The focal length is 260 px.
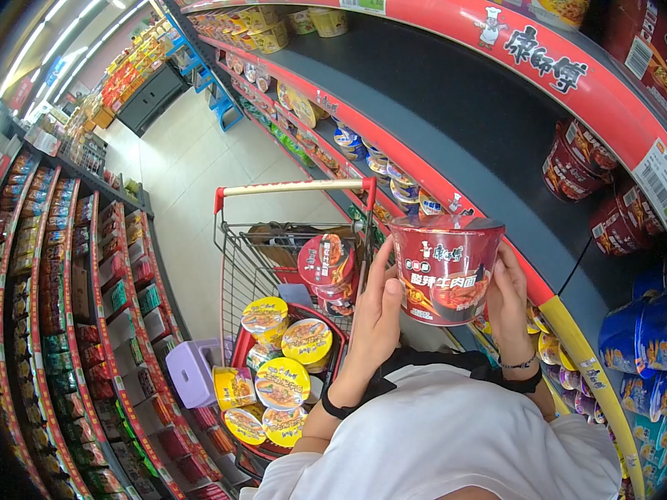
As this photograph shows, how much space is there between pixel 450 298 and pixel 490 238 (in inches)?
2.84

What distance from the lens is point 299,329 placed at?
0.655 m

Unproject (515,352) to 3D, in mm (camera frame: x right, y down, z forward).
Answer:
(236, 136, 254)

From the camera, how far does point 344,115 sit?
497 mm

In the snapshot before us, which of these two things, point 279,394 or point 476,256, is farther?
point 279,394

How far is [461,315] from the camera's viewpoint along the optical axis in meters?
0.260

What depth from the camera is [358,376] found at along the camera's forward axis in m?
0.283

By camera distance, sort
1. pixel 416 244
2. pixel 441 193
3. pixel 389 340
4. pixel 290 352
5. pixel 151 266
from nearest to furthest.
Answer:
pixel 416 244, pixel 389 340, pixel 441 193, pixel 290 352, pixel 151 266

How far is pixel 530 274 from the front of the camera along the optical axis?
0.302m

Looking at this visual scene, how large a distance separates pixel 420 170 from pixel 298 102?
23.94 inches

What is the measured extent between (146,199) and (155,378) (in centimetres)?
157.6

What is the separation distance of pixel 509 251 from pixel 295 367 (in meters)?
0.514

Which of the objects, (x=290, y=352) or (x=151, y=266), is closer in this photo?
(x=290, y=352)

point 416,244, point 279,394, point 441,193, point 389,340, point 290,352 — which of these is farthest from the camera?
point 290,352

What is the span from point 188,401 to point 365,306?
124.9 cm

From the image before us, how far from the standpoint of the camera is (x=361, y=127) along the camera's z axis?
1.574ft

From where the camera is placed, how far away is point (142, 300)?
1455 millimetres

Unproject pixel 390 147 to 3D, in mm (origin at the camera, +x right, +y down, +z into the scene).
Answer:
(104, -191, 443)

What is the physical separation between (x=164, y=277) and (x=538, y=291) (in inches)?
88.02

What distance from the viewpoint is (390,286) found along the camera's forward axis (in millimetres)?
251

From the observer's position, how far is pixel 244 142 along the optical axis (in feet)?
6.033

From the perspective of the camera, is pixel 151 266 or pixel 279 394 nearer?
pixel 279 394

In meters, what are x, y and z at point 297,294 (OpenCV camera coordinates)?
(-0.132, 0.164, 0.930)
